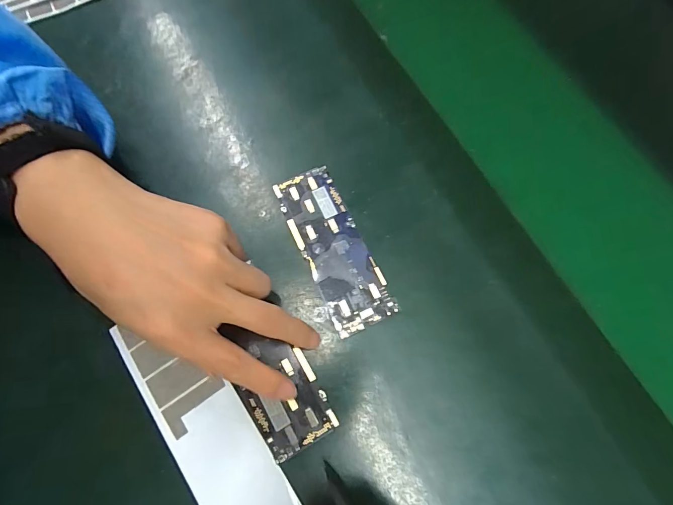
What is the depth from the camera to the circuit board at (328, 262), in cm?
26.1
